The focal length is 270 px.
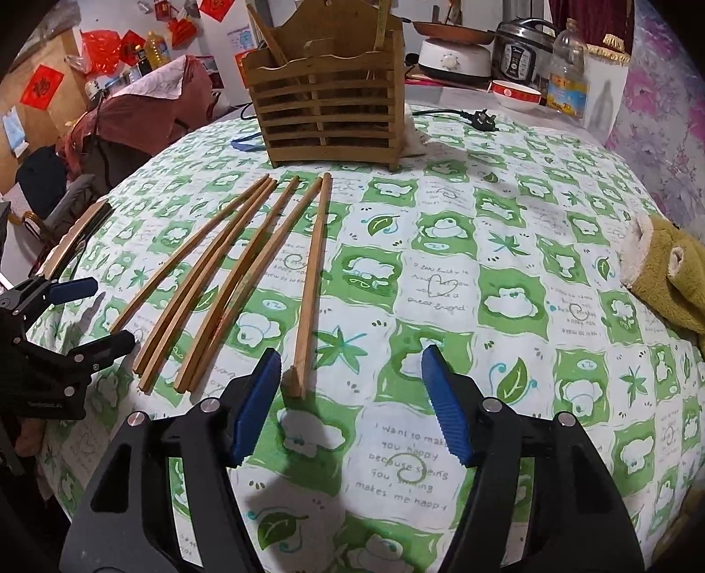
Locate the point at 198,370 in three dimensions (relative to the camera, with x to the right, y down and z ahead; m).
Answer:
(-0.085, 0.049, 0.126)

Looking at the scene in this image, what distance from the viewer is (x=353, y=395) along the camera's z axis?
11.6 cm

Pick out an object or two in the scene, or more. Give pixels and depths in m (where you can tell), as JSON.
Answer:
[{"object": "plush toy", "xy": [670, 273]}, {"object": "black power cord", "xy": [463, 115]}, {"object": "holder", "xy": [330, 119], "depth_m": 0.221}]

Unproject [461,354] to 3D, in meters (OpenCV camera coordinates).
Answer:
(0.053, 0.035, 0.122)

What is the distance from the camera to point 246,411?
7.1 cm

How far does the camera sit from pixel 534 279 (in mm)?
143

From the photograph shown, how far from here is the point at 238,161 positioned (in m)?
0.296

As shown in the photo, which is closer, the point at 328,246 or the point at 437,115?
the point at 328,246

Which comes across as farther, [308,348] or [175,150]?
[175,150]

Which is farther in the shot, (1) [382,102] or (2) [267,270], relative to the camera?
(1) [382,102]

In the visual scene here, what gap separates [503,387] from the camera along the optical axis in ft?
0.353

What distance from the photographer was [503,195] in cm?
20.3

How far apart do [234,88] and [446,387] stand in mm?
2928

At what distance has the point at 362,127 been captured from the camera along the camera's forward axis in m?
0.224

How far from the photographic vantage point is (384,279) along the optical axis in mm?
157

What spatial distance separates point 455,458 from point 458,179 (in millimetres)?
218

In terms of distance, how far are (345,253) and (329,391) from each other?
0.295ft

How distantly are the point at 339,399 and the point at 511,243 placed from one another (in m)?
0.150
